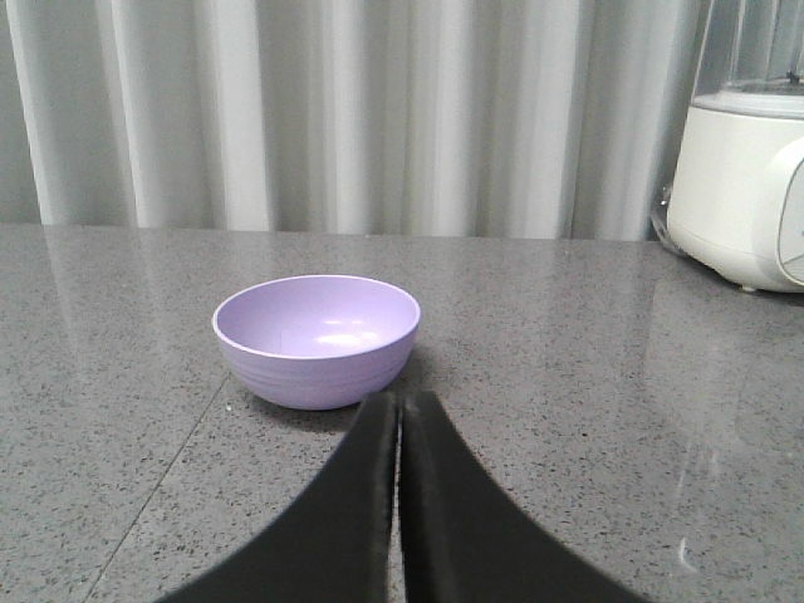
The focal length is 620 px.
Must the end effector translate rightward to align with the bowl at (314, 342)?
no
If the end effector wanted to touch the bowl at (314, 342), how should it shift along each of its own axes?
left 60 mm, down 133 mm, forward 305 mm
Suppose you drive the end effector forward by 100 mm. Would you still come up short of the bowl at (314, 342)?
yes
